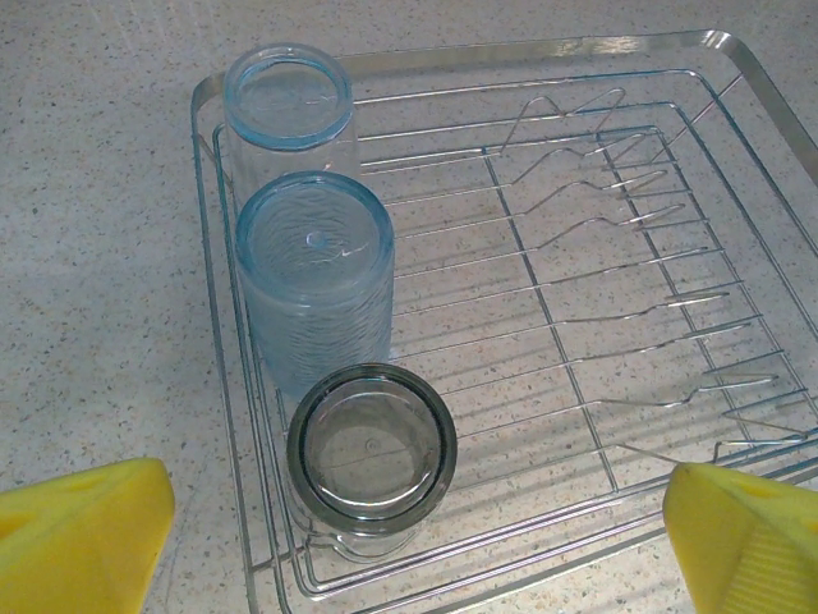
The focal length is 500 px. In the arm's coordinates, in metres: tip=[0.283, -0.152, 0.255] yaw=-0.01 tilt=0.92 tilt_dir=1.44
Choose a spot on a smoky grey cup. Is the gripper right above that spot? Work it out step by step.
Smoky grey cup: pixel (371, 448)
Where the gripper would land: (380, 510)
Offset right in the image ~ -0.003 m
Offset up in the image ~ 0.020 m
Image right, in the arm's axes = (cos(yaw), sin(yaw)) = (cos(-0.01), sin(-0.01)) = (1.000, -0.010)
Image up, in the arm's axes = (-sin(yaw), cos(yaw)) = (0.010, 1.000)
Move = offset right * image right + offset up * image up = -0.003 * (1.000, -0.010) + 0.020 * (0.010, 1.000) = (-0.003, 0.020) m
Goal = tip + move = (0.283, -0.152) + (-0.003, 0.020) = (0.280, -0.132) m
Distance to move = sqrt((-0.003)**2 + 0.020**2) = 0.02022 m
Lined up (within 0.02 m)? 0.02022 >= 0.02, so no
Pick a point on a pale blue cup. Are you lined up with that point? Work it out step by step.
Pale blue cup: pixel (316, 269)
Where the gripper would land: (380, 510)
Offset right in the image ~ -0.029 m
Offset up in the image ~ 0.089 m
Image right, in the arm's axes = (cos(yaw), sin(yaw)) = (cos(-0.01), sin(-0.01)) = (1.000, -0.010)
Image up, in the arm's axes = (-sin(yaw), cos(yaw)) = (0.010, 1.000)
Move = offset right * image right + offset up * image up = -0.029 * (1.000, -0.010) + 0.089 * (0.010, 1.000) = (-0.028, 0.089) m
Goal = tip + move = (0.283, -0.152) + (-0.028, 0.089) = (0.255, -0.063) m
Distance to move = sqrt((-0.028)**2 + 0.089**2) = 0.093 m
Lined up (within 0.02 m)? 0.093 >= 0.02, so no
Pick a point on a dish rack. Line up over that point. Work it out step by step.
Dish rack: pixel (550, 307)
Where the gripper would land: (380, 510)
Offset right in the image ~ 0.141 m
Offset up in the image ~ 0.156 m
Image right, in the arm's axes = (cos(yaw), sin(yaw)) = (cos(-0.01), sin(-0.01)) = (1.000, -0.010)
Image up, in the arm's axes = (-sin(yaw), cos(yaw)) = (0.010, 1.000)
Move = offset right * image right + offset up * image up = 0.141 * (1.000, -0.010) + 0.156 * (0.010, 1.000) = (0.143, 0.155) m
Goal = tip + move = (0.283, -0.152) + (0.143, 0.155) = (0.426, 0.003) m
Distance to move = sqrt(0.143**2 + 0.155**2) = 0.211 m
Lined up already (within 0.02 m)? 0.211 >= 0.02, so no
